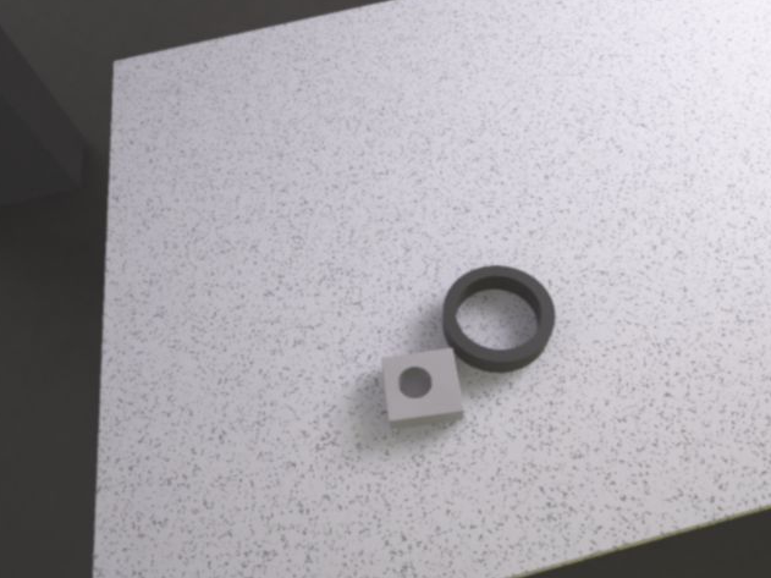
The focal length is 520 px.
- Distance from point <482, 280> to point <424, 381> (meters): 0.111
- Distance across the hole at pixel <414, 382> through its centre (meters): 0.029
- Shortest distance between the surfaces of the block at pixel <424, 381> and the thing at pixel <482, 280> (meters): 0.005
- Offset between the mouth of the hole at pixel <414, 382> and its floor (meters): 0.019
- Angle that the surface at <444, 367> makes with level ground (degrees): 0
